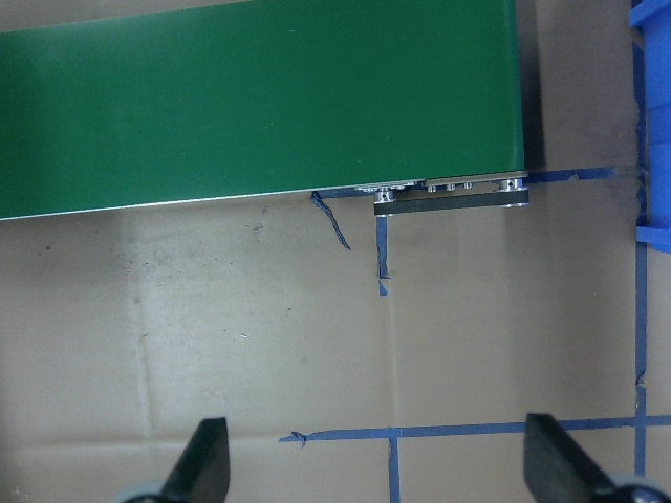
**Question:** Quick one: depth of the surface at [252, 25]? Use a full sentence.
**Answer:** The z-distance from the camera to the surface at [252, 25] is 38.3 cm.

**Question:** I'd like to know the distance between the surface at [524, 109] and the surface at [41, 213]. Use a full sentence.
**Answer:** Measured point to point, the surface at [524, 109] and the surface at [41, 213] are 43.2 cm apart.

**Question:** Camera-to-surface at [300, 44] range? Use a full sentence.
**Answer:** From the lens, the surface at [300, 44] is about 38.3 cm away.

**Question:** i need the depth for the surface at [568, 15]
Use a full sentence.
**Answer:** Seen from the camera, the surface at [568, 15] lies at a depth of 43.4 cm.

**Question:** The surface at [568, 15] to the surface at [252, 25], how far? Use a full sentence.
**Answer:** The straight-line distance between the surface at [568, 15] and the surface at [252, 25] is 28.1 cm.

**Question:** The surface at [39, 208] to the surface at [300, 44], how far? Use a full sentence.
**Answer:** The real-world distance between the surface at [39, 208] and the surface at [300, 44] is approximately 25.5 cm.

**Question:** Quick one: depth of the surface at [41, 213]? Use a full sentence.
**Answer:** From the lens, the surface at [41, 213] is about 40.8 cm away.

